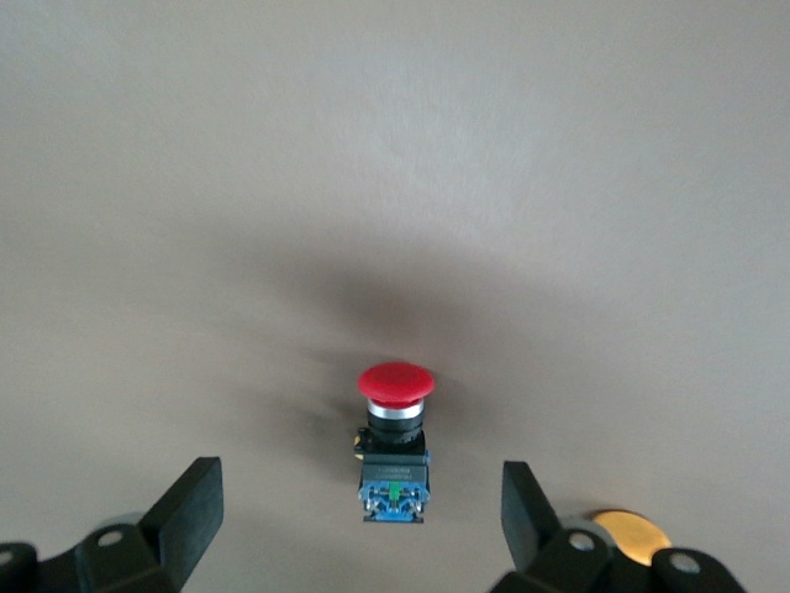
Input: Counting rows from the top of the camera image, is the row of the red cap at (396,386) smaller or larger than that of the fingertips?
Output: smaller
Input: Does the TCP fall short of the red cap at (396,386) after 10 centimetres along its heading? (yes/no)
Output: no
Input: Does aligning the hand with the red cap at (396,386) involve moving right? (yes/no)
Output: yes
